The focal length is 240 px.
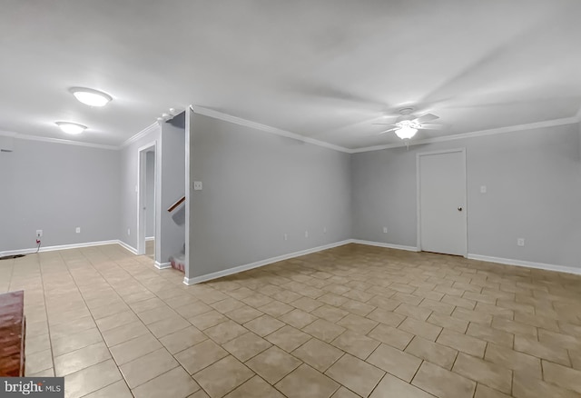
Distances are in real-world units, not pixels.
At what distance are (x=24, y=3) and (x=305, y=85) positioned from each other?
84.8 inches

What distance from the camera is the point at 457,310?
2580mm

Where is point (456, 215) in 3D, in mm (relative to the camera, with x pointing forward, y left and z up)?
(4832, -3280, -333)

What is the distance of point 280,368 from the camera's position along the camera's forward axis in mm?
1711

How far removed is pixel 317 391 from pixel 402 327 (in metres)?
1.14

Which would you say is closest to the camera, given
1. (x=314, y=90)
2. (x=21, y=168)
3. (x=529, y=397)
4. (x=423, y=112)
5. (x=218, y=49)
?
(x=529, y=397)

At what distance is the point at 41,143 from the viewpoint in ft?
16.8

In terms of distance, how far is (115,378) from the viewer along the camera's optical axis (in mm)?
1617

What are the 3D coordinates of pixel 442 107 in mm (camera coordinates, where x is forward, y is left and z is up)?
(3322, -2070, 1242)

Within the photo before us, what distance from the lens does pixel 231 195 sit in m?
3.75

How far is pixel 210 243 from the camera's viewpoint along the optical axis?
11.5 ft

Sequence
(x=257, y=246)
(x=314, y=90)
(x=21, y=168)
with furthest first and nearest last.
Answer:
1. (x=21, y=168)
2. (x=257, y=246)
3. (x=314, y=90)

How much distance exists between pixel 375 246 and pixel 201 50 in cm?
529

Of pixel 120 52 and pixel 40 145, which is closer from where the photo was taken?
pixel 120 52

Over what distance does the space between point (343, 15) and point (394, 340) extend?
2.50 m

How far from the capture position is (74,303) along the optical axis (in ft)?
8.95

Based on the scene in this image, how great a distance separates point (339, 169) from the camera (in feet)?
19.7

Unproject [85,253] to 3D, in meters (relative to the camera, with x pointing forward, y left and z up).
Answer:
(4.96, 4.16, -1.12)

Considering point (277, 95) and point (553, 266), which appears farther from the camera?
point (553, 266)

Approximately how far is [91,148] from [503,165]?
8581 millimetres

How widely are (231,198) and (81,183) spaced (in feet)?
14.1

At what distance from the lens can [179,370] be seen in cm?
169
